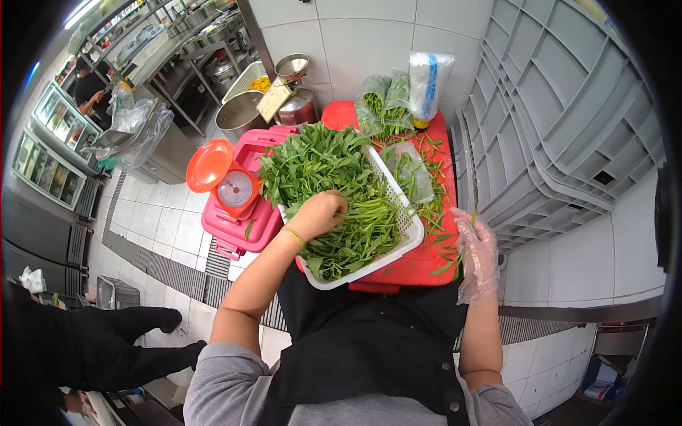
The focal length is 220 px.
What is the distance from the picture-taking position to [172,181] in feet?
4.84

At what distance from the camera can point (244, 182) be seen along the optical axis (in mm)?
601

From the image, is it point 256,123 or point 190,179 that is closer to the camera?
point 190,179

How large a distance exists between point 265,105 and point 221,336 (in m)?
0.81

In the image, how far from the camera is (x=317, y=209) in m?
0.43

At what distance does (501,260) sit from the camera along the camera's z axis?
2.564ft

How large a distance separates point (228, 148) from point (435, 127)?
0.70 metres

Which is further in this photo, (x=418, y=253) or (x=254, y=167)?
(x=254, y=167)

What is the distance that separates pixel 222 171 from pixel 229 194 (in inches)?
4.20

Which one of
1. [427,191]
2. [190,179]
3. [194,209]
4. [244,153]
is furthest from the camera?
[194,209]

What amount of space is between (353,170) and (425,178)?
0.23 meters

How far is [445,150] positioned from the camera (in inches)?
26.84

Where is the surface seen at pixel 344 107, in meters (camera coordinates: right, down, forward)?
(0.020, -0.436, 0.793)

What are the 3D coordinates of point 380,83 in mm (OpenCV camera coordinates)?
(138, -448, 621)

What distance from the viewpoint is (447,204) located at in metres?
0.62

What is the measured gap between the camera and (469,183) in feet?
1.95

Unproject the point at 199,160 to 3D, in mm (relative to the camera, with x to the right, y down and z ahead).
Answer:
(-397, -163, 517)

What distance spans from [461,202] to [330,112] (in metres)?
0.59

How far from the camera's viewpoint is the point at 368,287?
0.65 m

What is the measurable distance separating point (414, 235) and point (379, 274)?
0.15 m

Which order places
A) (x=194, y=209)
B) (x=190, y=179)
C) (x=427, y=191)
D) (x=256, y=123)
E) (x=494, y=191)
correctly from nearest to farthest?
1. (x=494, y=191)
2. (x=190, y=179)
3. (x=427, y=191)
4. (x=256, y=123)
5. (x=194, y=209)

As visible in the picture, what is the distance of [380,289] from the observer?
64.7 cm
